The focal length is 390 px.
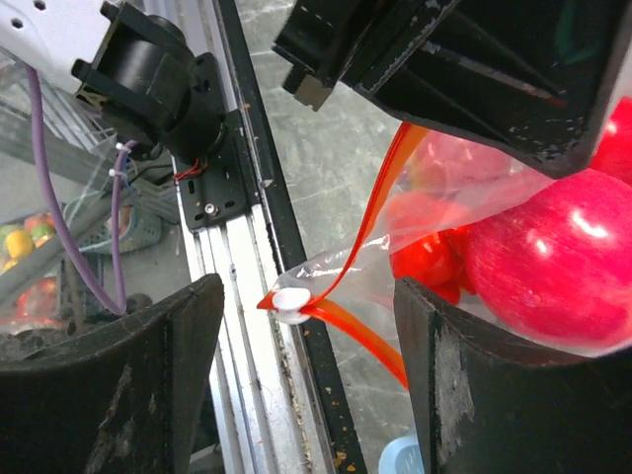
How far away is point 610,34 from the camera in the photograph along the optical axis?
0.084 m

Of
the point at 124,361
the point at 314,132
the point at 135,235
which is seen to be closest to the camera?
the point at 124,361

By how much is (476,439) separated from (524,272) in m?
0.102

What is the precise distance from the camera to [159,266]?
136.4 centimetres

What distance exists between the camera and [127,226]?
4.085 feet

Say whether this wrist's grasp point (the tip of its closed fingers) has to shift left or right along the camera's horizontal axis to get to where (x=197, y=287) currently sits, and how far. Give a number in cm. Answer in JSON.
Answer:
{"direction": "left", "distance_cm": 3.6}

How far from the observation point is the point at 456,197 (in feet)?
0.562

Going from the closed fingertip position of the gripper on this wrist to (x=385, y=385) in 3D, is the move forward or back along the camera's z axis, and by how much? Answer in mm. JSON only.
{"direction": "forward", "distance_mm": 161}

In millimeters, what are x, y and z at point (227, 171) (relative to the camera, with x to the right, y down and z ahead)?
(-97, -64, 394)

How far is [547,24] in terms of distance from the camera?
8.6cm

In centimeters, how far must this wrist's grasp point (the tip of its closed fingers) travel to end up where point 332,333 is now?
19.7

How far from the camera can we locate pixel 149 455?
0.080 m

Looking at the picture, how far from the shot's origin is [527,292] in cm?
15.7

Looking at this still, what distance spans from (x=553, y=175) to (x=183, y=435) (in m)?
0.136

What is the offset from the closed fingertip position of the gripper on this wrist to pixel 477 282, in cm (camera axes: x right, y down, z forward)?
(7.4, 0.5, 2.8)

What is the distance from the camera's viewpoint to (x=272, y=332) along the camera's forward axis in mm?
347

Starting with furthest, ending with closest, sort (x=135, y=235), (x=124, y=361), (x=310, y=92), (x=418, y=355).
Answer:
(x=135, y=235) > (x=418, y=355) > (x=310, y=92) > (x=124, y=361)

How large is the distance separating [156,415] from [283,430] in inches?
10.82

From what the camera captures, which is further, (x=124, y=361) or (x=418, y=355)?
(x=418, y=355)

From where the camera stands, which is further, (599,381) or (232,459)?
(232,459)

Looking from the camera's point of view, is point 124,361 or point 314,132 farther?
point 314,132

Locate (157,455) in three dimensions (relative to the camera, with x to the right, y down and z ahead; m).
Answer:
(-0.036, 0.048, 0.083)

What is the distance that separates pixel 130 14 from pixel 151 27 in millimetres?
15

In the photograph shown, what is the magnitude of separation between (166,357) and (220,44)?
0.443 metres

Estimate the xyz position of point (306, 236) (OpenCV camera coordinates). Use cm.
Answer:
(-1.6, 0.2, 36.0)

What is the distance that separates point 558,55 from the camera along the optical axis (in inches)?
3.61

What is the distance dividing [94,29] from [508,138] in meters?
0.282
